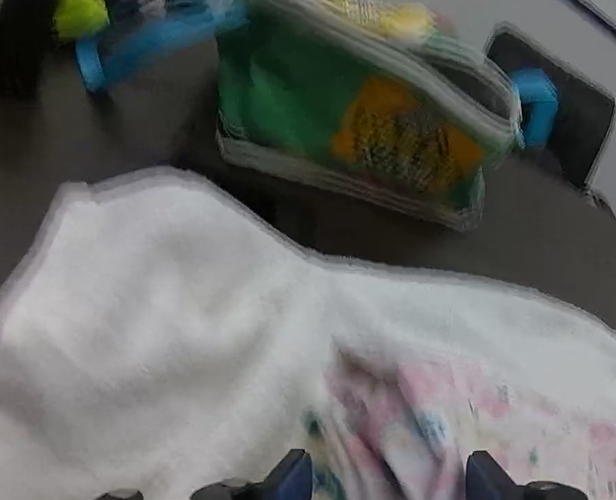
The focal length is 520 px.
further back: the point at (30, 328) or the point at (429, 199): The point at (429, 199).
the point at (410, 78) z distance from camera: 0.41 m.
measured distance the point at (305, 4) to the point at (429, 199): 0.22 m.
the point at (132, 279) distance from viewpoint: 0.21 m.
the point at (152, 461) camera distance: 0.19 m.
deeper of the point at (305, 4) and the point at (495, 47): The point at (495, 47).
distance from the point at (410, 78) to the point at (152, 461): 0.35 m.
